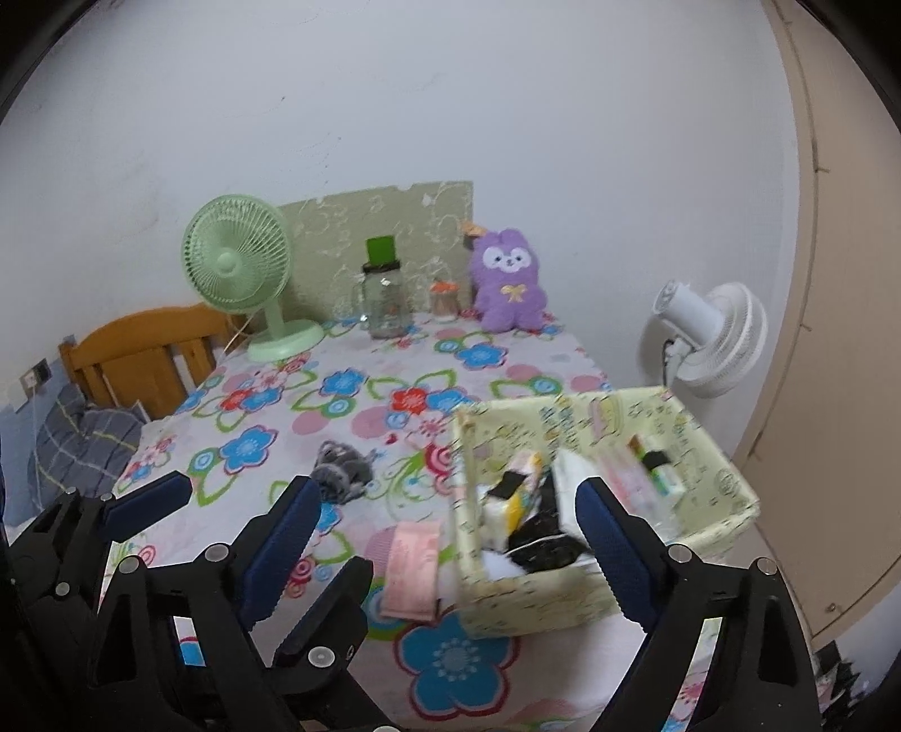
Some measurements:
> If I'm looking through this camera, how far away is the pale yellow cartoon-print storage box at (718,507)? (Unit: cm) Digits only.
18.3
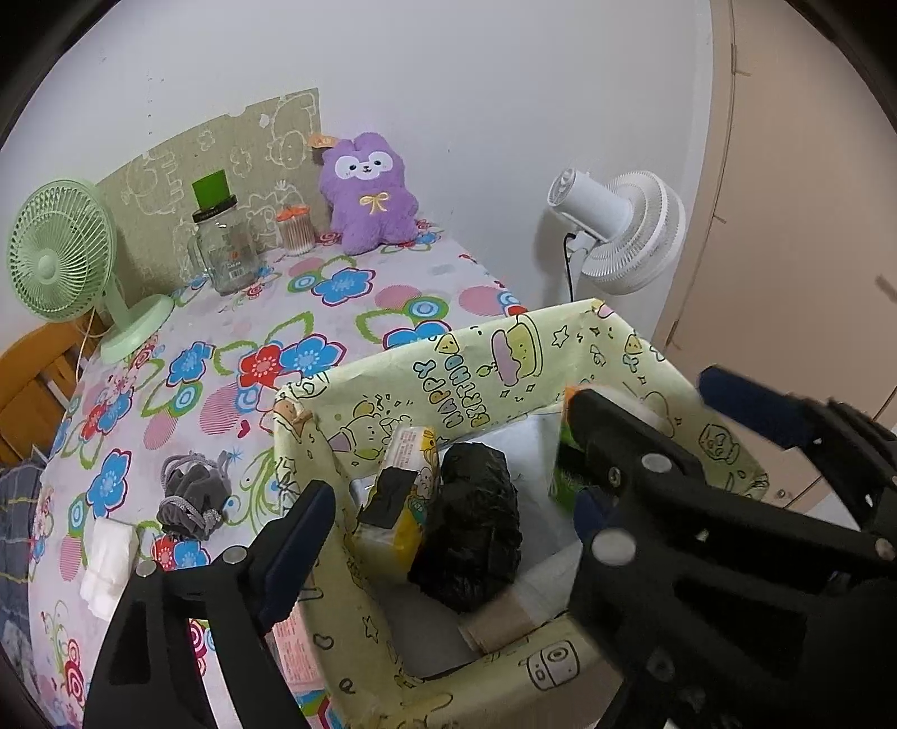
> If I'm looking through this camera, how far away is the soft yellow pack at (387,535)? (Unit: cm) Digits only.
13.9
